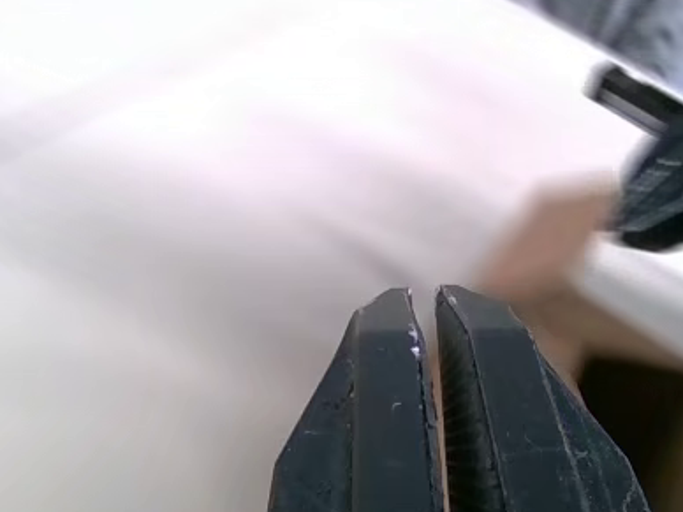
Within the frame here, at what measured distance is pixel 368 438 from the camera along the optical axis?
0.064 metres

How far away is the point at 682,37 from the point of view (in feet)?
2.949

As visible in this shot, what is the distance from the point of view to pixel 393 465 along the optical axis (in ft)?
0.202

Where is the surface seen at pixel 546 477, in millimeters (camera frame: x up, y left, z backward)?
(-19, -18, -59)

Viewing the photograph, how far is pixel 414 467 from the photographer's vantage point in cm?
6.2

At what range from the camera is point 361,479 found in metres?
0.061

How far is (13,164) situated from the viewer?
258 millimetres

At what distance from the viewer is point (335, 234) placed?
11.45 inches

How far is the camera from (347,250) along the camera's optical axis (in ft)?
0.940

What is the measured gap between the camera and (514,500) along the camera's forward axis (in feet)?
0.189
